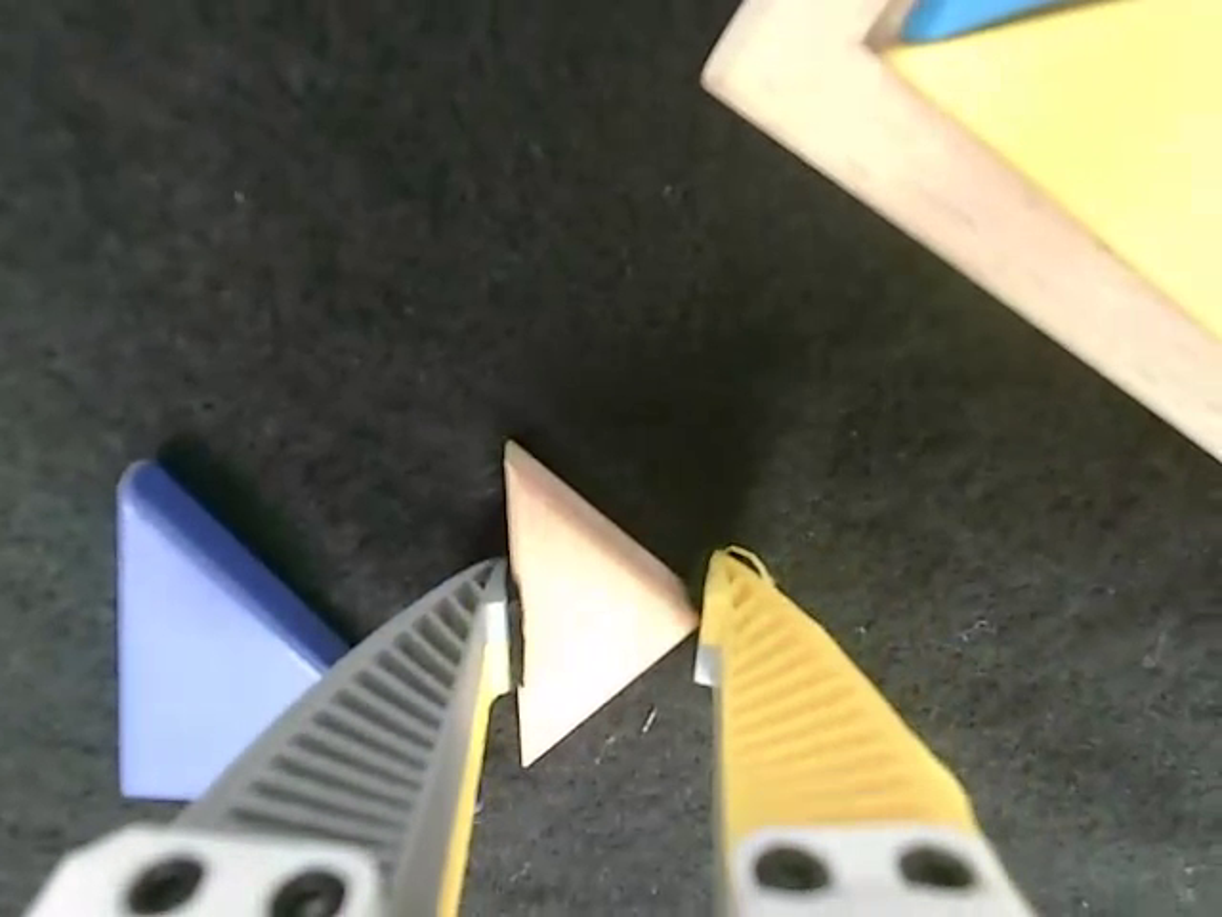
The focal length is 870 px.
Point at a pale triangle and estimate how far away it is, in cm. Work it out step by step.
Position in the image: (583, 608)
Edge pixels: (520, 603), (686, 593)
Apparent size = √((686 − 520)² + (603 − 593)²) = 166 px
Real size ≈ 2.2 cm
Depth = focal length × real size ÷ apparent size = 870 × 2.2 ÷ 166 = 11.5 cm
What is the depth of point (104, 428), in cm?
9.6
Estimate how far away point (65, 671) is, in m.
0.110
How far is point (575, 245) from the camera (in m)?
0.093
